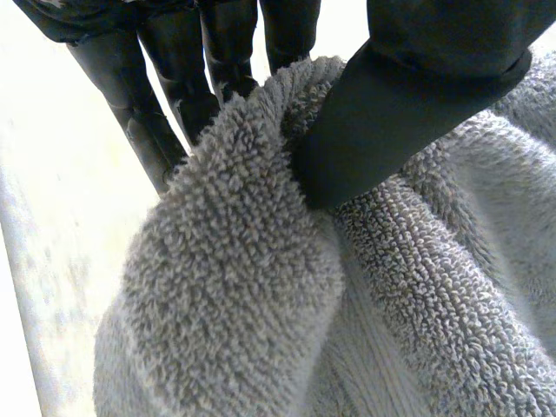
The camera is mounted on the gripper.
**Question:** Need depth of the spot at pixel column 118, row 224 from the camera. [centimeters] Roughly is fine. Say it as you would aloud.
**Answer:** Sixty-four centimetres.

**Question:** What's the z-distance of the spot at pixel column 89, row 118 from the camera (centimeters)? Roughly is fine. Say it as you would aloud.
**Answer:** Sixty-five centimetres.

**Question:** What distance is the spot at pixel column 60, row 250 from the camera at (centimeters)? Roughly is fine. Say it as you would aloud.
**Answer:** Sixty-two centimetres.

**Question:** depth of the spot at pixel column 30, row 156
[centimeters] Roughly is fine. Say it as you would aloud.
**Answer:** Sixty-three centimetres.

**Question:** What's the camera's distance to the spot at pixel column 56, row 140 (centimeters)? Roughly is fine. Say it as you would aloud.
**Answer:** Sixty-four centimetres.

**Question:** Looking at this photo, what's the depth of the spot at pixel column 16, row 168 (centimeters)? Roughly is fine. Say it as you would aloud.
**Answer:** Sixty-two centimetres.

